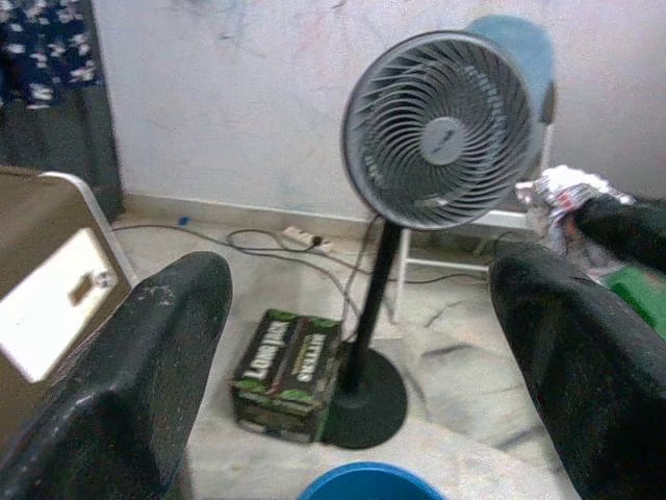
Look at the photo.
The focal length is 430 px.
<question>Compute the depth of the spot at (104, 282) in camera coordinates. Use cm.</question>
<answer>Approximately 32.0 cm.</answer>
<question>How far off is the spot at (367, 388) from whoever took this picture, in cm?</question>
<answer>Approximately 101.7 cm.</answer>
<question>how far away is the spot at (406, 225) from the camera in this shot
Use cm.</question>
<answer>Approximately 60.2 cm.</answer>
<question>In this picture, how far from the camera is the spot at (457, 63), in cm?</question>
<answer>Approximately 53.9 cm.</answer>
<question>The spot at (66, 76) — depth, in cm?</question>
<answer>Approximately 93.3 cm.</answer>
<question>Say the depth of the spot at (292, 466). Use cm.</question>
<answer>Approximately 86.8 cm.</answer>
